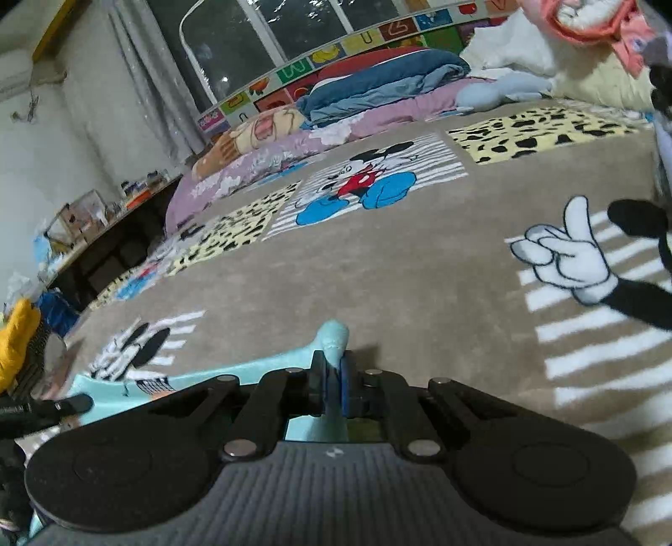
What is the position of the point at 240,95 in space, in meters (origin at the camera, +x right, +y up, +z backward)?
(-0.454, 0.925, -1.297)

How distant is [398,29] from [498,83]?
2.396 feet

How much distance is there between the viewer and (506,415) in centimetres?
6.6

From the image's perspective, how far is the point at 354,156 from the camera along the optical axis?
676 mm

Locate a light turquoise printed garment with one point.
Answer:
(260, 370)

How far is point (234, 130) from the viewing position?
3.674 feet

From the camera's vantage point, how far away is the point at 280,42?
115.7cm

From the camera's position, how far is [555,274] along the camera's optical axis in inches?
6.11

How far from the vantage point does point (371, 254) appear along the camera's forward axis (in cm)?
27.3

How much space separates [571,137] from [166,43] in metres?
1.865

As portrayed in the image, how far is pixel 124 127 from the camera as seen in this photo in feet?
4.829

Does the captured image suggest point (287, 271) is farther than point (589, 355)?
Yes

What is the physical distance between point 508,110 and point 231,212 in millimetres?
726

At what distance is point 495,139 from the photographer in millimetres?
382

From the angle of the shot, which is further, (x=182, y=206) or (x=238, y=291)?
(x=182, y=206)

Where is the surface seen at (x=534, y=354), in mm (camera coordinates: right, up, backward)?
(97, -34, -126)

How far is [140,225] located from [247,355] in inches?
83.61

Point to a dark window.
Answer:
(303, 20)

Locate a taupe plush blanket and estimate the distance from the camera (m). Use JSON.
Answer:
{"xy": [379, 273], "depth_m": 0.245}
